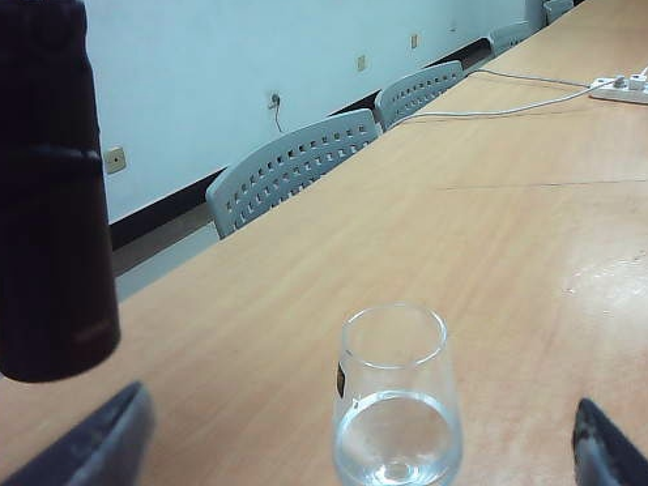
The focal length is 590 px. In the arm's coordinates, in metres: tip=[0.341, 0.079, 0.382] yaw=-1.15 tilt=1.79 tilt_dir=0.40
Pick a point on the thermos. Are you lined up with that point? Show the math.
Thermos: pixel (46, 184)
Where the gripper would land if lowered vertically: below the picture
Offset right in the picture ≈ -0.174 m
Offset up in the picture ≈ 0.192 m
Picture right, in the arm's axes = (cos(yaw), sin(yaw)) = (cos(-1.15), sin(-1.15)) = (0.408, -0.913)
Picture up, in the arm's axes = (-sin(yaw), cos(yaw)) = (0.913, 0.408)
Move = offset right × picture right + offset up × picture up = -0.174 × (0.408, -0.913) + 0.192 × (0.913, 0.408) = (0.104, 0.237) m
New position = tip + move = (0.341, 0.079) + (0.104, 0.237) = (0.445, 0.316) m
Length of the move = √(0.104² + 0.237²) = 0.259 m
Lined up (within 0.02 m)? 0.259 ≥ 0.02, so no
